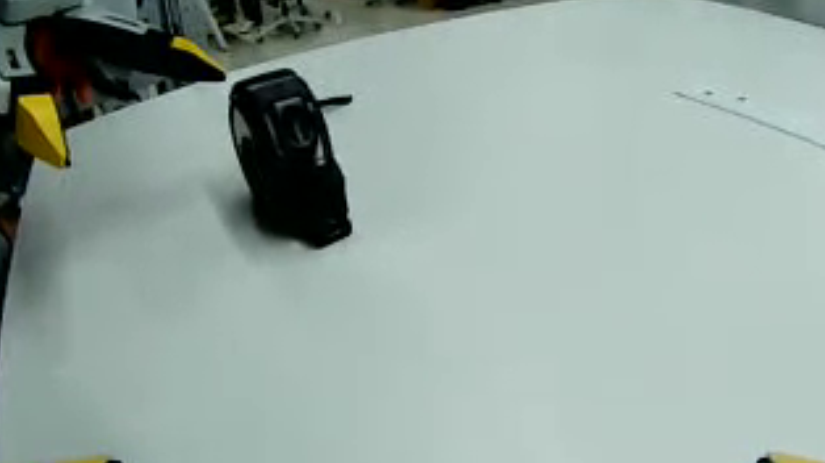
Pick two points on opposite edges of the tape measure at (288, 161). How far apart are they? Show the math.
Physical size ≈ 10.2 cm
Opposite edges: (268, 71), (306, 240)
Apparent size = √((306 - 268)² + (240 - 71)²) = 173 px
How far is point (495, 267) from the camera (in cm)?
28.3
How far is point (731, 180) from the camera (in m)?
0.347
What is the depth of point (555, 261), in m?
0.284
